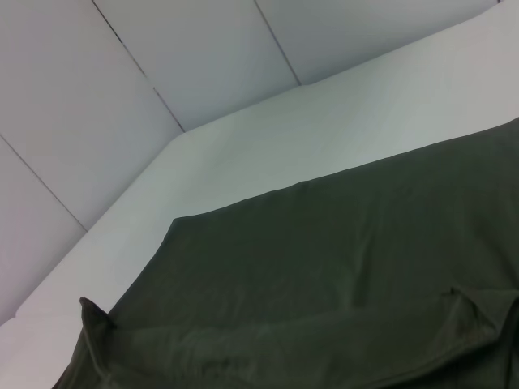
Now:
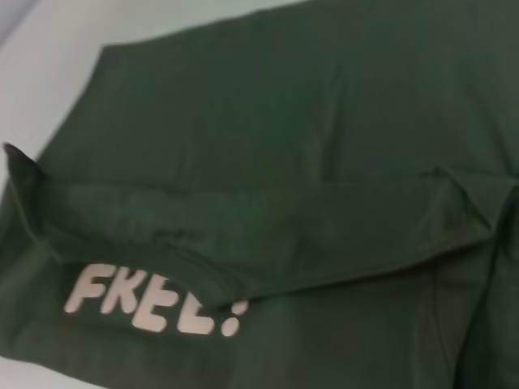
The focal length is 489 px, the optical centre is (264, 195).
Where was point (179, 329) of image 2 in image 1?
out of view
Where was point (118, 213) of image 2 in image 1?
[174, 350]
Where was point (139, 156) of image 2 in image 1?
[196, 301]
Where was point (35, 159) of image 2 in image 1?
[108, 312]
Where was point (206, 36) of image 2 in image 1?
[259, 204]
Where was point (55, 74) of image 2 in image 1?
[134, 243]
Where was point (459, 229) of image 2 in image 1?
[470, 335]
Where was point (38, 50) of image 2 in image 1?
[123, 227]
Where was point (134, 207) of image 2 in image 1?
[188, 344]
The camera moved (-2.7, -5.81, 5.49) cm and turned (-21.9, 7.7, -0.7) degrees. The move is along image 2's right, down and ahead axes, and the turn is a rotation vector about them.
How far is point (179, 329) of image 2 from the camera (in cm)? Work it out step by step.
In image 1: out of view, so can't triangulate
Estimated depth ≈ 36.1 cm
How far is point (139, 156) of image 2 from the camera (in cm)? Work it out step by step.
In image 1: (196, 301)
Lens distortion: small
Without the rotation = (196, 301) rotated by (21.9, -7.7, 0.7) degrees = (127, 110)
Shift in y = 110 − 156 = -46 px
Pixels from centre = 110 − 195 = -85 px
Depth = (focal length × move down − pixels from centre × move ahead) ÷ shift = (489 × (-5.81) − (-85) × 5.49) ÷ (-46) = (-2841.09 − (-466.65)) ÷ (-46) = -2374.44 ÷ (-46) = 51.6 cm
